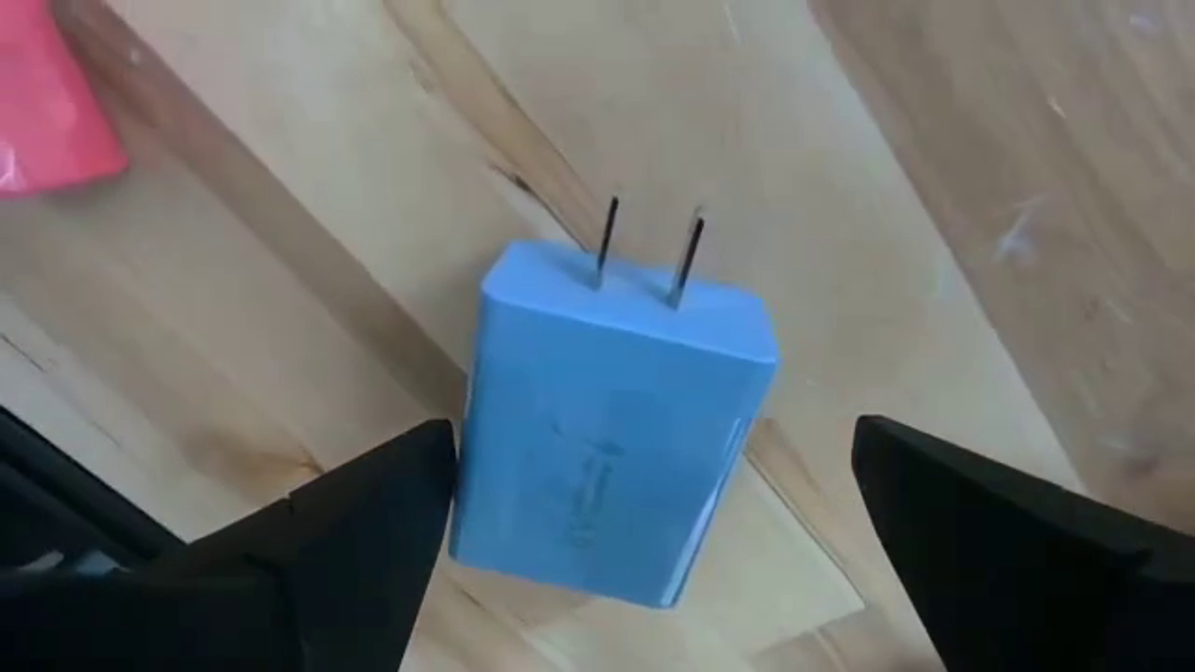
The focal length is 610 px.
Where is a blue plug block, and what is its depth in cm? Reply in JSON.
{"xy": [607, 448], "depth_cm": 9.5}
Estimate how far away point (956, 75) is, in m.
0.094
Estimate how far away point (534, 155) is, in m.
0.106
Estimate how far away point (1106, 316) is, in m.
0.109
